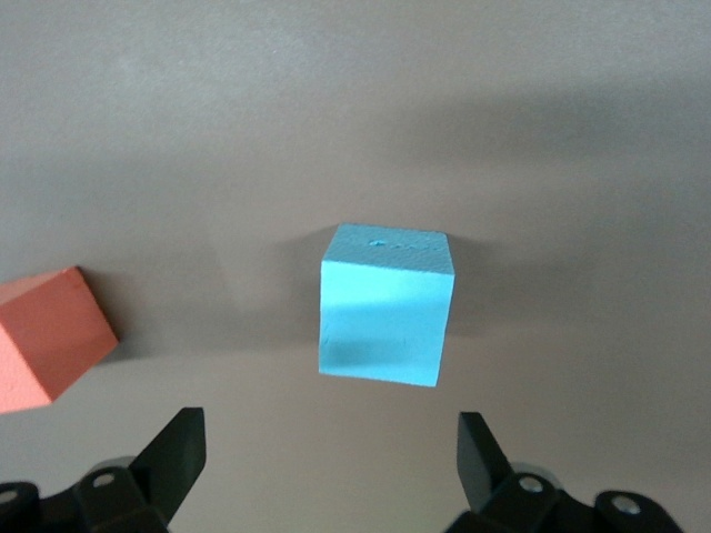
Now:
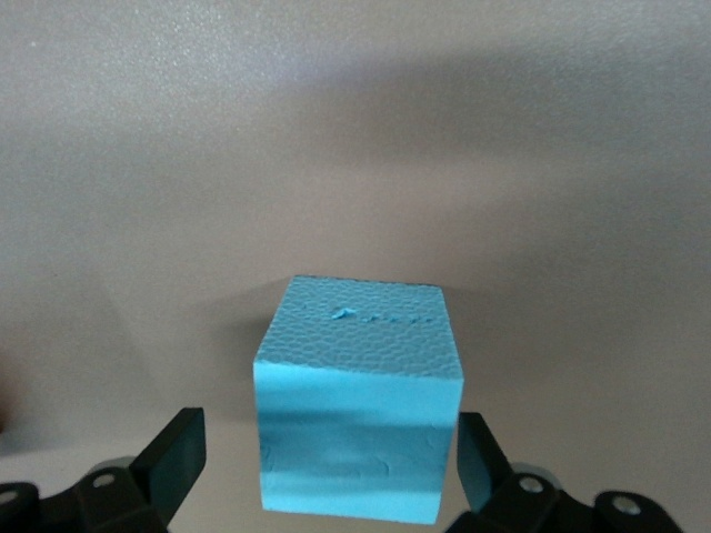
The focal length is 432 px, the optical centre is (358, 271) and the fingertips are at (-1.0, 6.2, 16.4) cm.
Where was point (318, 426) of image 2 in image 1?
[359, 307]
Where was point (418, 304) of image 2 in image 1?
[428, 241]
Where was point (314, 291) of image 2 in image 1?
[356, 231]
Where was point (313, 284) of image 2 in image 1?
[355, 228]
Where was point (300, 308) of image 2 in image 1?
[348, 238]
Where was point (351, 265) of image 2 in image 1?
[382, 217]
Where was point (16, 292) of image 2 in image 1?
[143, 233]
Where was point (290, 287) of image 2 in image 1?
[339, 228]
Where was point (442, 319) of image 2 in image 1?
[444, 248]
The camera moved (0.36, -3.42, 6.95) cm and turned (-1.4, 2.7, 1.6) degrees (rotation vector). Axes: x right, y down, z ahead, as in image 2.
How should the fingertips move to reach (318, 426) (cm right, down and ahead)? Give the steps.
In image 1: (359, 307)
Lens distortion: small
Corrected for the turn = (359, 307) rotated by (1.4, -2.7, -1.6) degrees = (340, 297)
Shift in y = 297 − 426 = -129 px
Pixels from centre = 297 − 271 = 26 px
Depth = (focal length × move down − pixels from centre × move ahead) ÷ shift = (432 × (-3.42) − 26 × 6.95) ÷ (-129) = (-1477.44 − 180.7) ÷ (-129) = -1658.14 ÷ (-129) = 12.9 cm
Right of the camera = (x − centre x) × depth ÷ focal length = (318 − 358) × 12.9 ÷ 432 = -1.2 cm
Down from the camera = (y − centre y) × depth ÷ focal length = (426 − 271) × 12.9 ÷ 432 = 4.6 cm
From the fingertips = (right, down, depth) − fingertips = (-1.2, 4.6, 12.9) − (-1.0, 6.2, 16.4) = (-0.2, -1.6, -3.5) cm
Would closing now pinch that exact spot? no
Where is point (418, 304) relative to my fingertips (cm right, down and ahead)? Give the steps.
In image 1: (428, 241)
Lens distortion: small
Corrected for the turn = (428, 241) rotated by (1.4, -2.7, -1.6) degrees = (406, 229)
Shift in y = 229 − 304 = -75 px
Pixels from centre = 229 − 271 = -42 px
Depth = (focal length × move down − pixels from centre × move ahead) ÷ shift = (432 × (-3.42) − (-42) × 6.95) ÷ (-75) = (-1477.44 − (-291.9)) ÷ (-75) = -1185.54 ÷ (-75) = 15.8 cm
Right of the camera = (x − centre x) × depth ÷ focal length = (418 − 358) × 15.8 ÷ 432 = 2.2 cm
Down from the camera = (y − centre y) × depth ÷ focal length = (304 − 271) × 15.8 ÷ 432 = 1.2 cm
From the fingertips = (right, down, depth) − fingertips = (2.2, 1.2, 15.8) − (-1.0, 6.2, 16.4) = (3.2, -5.0, -0.6) cm
Would closing now pinch that exact spot? no
